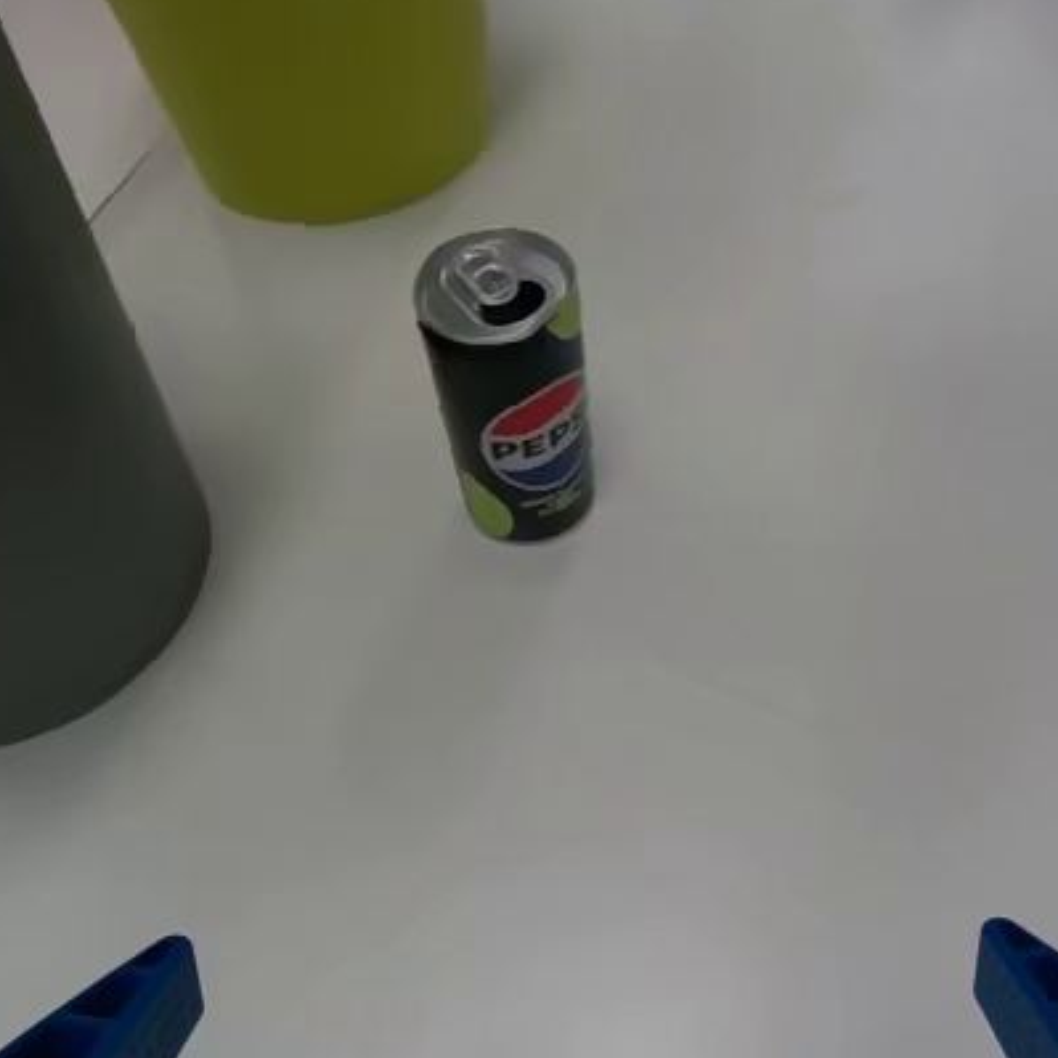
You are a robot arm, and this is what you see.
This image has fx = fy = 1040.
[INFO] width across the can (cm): 4.8
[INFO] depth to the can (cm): 32.0
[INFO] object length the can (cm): 11.1
